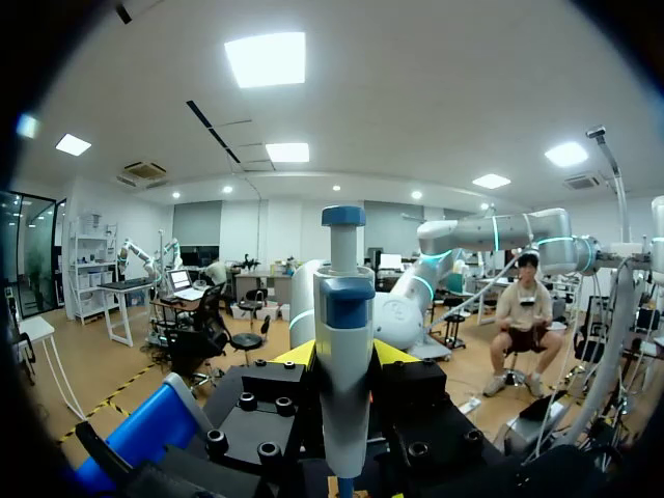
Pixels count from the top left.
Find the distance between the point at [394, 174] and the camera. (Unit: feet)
12.6
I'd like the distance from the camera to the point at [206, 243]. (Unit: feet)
15.5
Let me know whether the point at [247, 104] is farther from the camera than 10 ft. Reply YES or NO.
NO
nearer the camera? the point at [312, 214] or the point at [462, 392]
point at [462, 392]
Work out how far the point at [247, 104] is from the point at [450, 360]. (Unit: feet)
11.4
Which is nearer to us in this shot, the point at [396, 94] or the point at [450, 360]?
point at [396, 94]
